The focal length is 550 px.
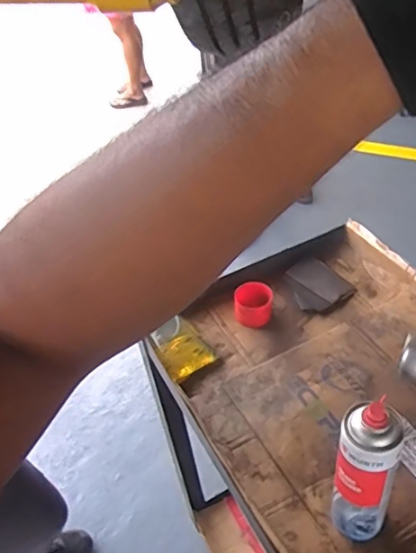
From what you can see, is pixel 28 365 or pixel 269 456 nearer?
pixel 28 365

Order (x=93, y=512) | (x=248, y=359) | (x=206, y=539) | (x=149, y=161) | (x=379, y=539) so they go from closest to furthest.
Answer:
(x=149, y=161) < (x=379, y=539) < (x=248, y=359) < (x=206, y=539) < (x=93, y=512)

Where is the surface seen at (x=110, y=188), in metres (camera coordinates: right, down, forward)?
(-0.041, -0.038, 0.242)

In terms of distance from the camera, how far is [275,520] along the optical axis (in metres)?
0.677

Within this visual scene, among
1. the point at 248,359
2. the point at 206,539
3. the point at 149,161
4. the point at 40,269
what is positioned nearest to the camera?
the point at 149,161

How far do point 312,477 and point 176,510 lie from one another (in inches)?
37.33

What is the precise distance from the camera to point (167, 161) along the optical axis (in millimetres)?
226

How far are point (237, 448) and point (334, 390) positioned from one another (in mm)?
173

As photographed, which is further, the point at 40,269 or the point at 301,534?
the point at 301,534

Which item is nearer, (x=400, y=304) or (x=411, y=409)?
(x=411, y=409)

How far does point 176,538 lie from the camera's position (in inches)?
58.91

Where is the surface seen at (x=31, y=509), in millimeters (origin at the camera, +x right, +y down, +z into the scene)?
(-325, 431, 1017)

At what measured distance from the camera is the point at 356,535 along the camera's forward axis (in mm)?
636

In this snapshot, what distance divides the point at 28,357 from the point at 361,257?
86.4 cm

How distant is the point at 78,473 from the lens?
1.690 metres

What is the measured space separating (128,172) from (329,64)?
0.095m

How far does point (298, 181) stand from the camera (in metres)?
0.222

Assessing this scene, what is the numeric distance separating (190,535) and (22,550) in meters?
0.526

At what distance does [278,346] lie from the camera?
3.037 ft

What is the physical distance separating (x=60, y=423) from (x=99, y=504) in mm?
273

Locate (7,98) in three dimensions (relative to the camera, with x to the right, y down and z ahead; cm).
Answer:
(-24.4, -21.8, 70.8)

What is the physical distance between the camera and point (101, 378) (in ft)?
6.110

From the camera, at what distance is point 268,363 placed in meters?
0.876
